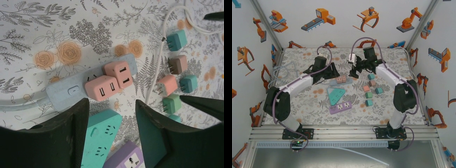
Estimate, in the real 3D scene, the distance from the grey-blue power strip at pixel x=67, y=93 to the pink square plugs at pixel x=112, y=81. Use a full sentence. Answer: Measured in 3D, the distance from the grey-blue power strip at pixel x=67, y=93 to the pink square plugs at pixel x=112, y=81 is 7.5 cm.
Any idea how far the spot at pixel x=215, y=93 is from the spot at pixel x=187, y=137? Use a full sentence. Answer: A straight line from the spot at pixel x=215, y=93 to the spot at pixel x=187, y=137 would be 60.5 cm long.
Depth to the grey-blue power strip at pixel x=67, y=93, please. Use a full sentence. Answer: In camera coordinates, the grey-blue power strip at pixel x=67, y=93 has a depth of 21.7 cm.
